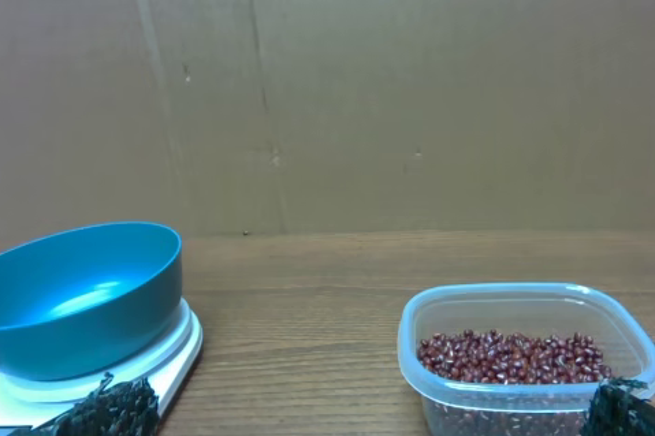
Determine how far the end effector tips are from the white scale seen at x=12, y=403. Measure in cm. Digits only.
36.9
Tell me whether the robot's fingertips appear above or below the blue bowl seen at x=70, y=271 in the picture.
below
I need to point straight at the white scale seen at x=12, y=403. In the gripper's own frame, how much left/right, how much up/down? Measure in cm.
left by 27.3 / down by 17.5
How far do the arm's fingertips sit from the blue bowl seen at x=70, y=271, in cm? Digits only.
43.1
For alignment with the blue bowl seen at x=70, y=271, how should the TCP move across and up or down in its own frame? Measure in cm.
left by 29.0 / down by 12.5
